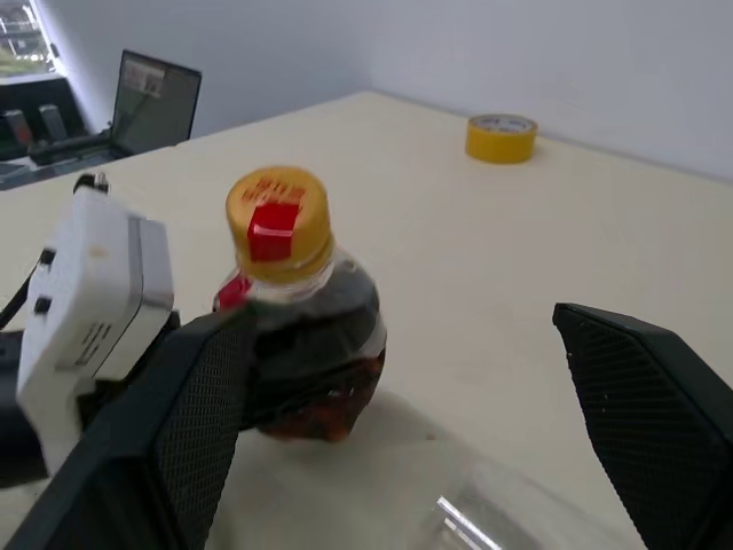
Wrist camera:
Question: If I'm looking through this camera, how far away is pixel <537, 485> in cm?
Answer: In this image, the depth of pixel <537, 485> is roughly 22.6 cm.

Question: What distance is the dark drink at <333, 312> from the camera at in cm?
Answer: The dark drink at <333, 312> lies at roughly 15.2 cm from the camera.

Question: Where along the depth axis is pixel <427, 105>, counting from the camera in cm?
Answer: In this image, the depth of pixel <427, 105> is roughly 73.4 cm.

